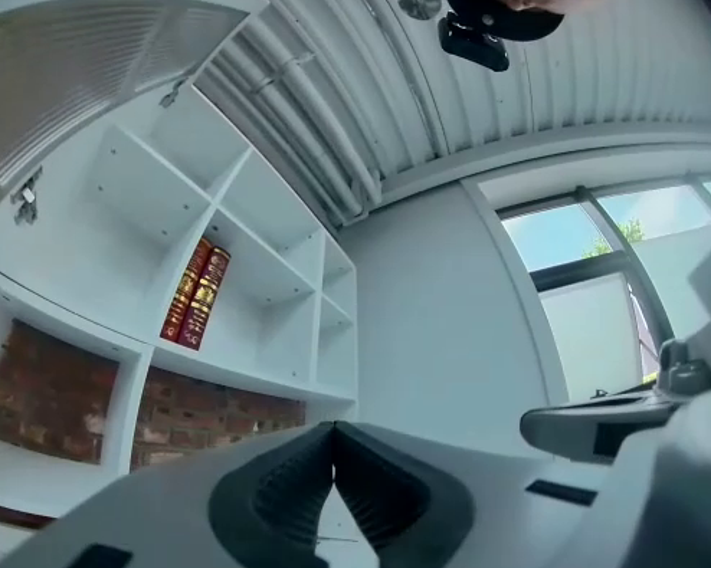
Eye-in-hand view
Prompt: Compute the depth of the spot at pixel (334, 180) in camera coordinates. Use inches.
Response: That's 52.3 inches.

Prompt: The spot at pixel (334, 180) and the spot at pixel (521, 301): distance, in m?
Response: Looks like 1.238 metres.

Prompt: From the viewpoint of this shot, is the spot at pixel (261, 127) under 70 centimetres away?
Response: nope

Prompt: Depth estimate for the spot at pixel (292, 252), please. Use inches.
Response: Approximately 34.4 inches.

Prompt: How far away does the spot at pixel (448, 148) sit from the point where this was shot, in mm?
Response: The camera is 1543 millimetres from the spot at pixel (448, 148).

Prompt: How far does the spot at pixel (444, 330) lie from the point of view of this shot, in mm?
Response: Close to 1051 millimetres.

